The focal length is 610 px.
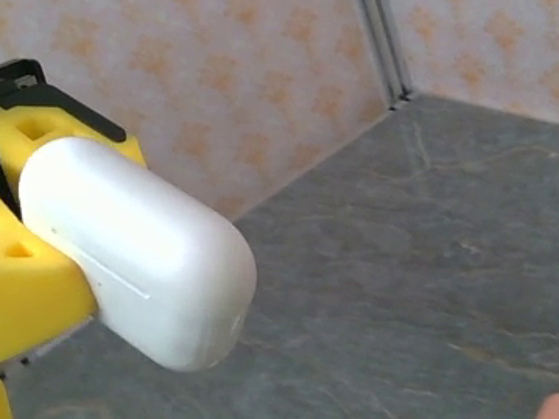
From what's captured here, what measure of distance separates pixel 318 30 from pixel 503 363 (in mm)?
559

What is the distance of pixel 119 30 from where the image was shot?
727 mm

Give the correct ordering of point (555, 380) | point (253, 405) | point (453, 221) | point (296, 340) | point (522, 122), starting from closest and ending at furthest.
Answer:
point (555, 380) < point (253, 405) < point (296, 340) < point (453, 221) < point (522, 122)

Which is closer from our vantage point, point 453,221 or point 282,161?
point 453,221

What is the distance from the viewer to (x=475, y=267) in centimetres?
56.9

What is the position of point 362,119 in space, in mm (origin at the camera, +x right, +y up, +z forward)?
(131, 144, 958)

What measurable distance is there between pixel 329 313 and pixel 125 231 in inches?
18.94

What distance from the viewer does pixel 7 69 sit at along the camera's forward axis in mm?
208

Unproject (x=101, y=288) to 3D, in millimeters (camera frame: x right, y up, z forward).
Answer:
(-39, -17, 134)

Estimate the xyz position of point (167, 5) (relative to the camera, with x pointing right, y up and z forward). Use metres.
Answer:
(-0.140, 0.254, 0.747)

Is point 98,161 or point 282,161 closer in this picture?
point 98,161

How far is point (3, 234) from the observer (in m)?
0.14

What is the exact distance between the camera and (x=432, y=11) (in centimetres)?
81.2

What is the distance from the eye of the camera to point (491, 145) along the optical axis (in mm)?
718

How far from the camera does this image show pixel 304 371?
1.793 feet

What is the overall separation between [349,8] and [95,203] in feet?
2.70

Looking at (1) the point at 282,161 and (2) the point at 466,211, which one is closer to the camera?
(2) the point at 466,211

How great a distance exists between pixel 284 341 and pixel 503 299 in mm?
203

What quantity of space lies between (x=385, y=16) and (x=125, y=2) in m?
0.38

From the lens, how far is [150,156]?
0.80 meters

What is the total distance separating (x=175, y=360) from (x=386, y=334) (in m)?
0.43

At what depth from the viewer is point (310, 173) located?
0.82 m

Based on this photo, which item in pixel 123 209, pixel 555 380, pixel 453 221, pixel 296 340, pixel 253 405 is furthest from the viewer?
pixel 453 221
